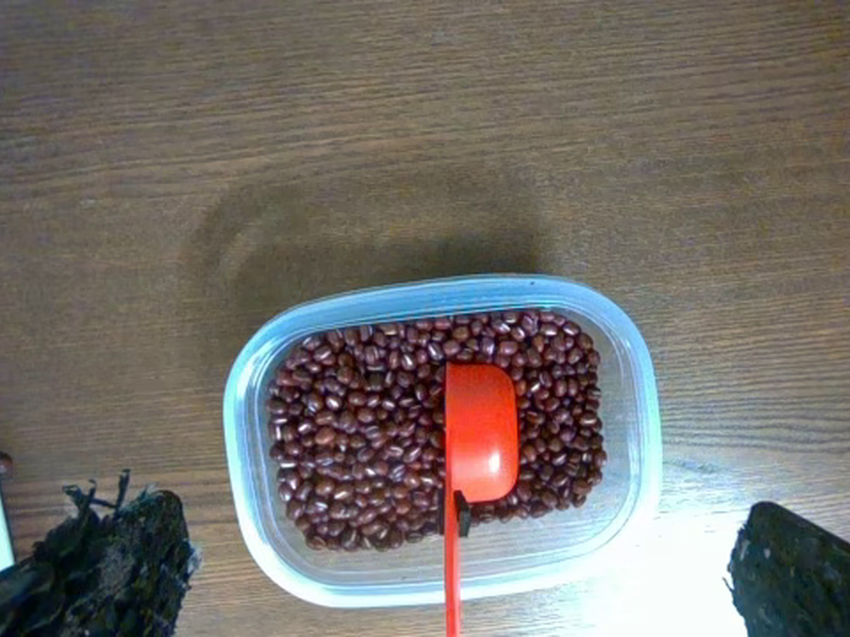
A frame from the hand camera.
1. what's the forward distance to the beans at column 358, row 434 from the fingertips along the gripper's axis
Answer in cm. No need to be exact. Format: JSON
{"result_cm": 11}
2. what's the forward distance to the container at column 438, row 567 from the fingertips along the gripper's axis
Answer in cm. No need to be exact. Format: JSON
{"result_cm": 9}
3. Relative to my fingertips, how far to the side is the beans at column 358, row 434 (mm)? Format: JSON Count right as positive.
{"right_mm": -44}
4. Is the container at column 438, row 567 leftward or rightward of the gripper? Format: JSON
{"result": "left"}
